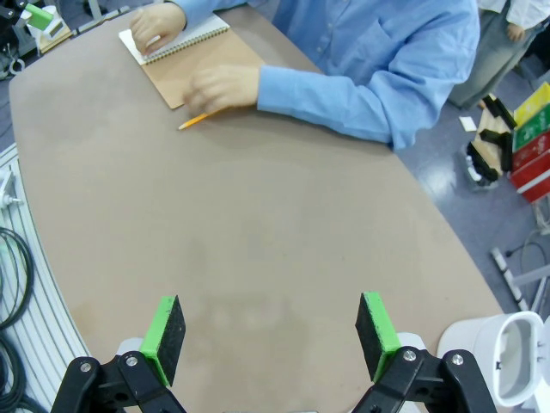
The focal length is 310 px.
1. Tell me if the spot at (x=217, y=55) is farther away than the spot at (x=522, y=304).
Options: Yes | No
No
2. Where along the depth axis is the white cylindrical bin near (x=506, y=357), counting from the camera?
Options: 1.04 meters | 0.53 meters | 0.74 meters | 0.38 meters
0.38 meters
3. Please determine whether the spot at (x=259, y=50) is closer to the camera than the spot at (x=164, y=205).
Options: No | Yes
No
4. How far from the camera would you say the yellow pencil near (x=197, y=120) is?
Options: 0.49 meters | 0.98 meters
0.49 meters
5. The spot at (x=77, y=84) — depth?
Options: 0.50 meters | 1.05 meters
0.50 meters
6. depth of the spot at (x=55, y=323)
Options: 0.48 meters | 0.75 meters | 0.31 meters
0.48 meters
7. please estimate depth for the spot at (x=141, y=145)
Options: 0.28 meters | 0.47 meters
0.47 meters
